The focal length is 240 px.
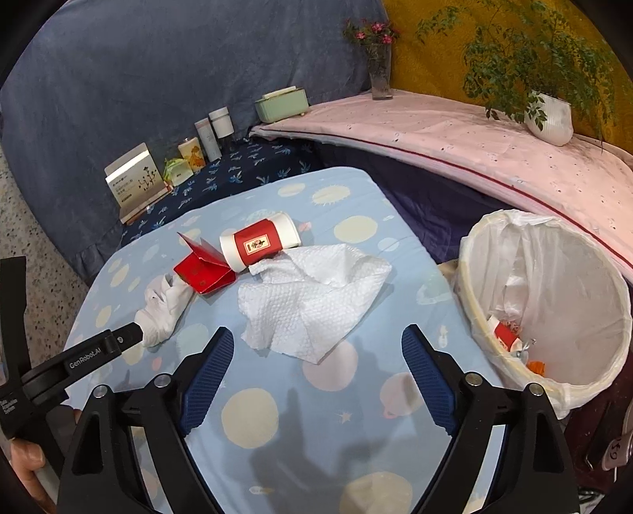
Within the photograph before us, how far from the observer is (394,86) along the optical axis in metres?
0.958

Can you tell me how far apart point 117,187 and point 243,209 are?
2.355 ft

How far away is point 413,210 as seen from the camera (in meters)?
0.669

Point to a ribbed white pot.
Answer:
(552, 119)

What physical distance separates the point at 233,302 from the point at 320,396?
0.477 ft

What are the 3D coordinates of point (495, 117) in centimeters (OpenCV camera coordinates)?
(47.0, -39.5, 42.9)

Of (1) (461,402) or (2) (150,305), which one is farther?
(2) (150,305)

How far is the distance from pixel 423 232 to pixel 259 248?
1.912 ft

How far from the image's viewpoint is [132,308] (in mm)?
296

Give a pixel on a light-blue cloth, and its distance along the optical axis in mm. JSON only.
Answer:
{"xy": [300, 399], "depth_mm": 172}

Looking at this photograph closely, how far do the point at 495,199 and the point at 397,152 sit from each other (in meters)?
0.205

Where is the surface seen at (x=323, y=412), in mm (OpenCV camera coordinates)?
(4, 110, 162)

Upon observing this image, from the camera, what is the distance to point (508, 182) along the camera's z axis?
0.874ft

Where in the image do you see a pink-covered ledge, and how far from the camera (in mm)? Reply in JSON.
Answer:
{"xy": [455, 138], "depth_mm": 400}

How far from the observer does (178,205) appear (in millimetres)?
624

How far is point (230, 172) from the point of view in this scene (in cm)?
70.3

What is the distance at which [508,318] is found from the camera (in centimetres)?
33.1

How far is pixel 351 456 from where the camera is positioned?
13.2cm

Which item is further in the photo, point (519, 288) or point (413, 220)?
point (413, 220)

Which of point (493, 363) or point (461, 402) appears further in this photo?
point (493, 363)
